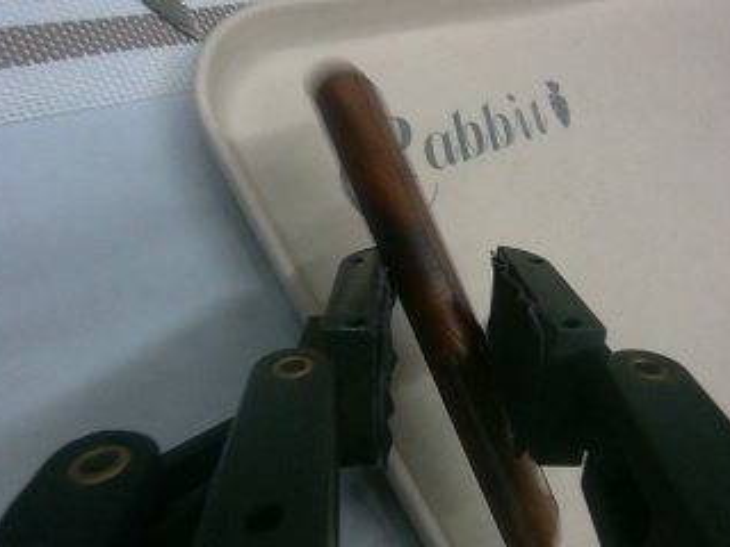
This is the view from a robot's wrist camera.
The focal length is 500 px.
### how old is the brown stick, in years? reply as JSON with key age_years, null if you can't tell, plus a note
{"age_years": null, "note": "can't tell age from a photo"}

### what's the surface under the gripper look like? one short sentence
A cream tray with a raised rim sits on a light blue surface.

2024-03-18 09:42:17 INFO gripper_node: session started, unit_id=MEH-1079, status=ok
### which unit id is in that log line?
MEH-1079

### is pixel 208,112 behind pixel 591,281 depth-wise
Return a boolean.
False

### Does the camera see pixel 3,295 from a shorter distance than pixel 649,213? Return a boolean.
True

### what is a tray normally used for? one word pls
Carrying

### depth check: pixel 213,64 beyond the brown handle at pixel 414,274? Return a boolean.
True

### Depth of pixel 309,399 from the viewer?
About 6.4cm.

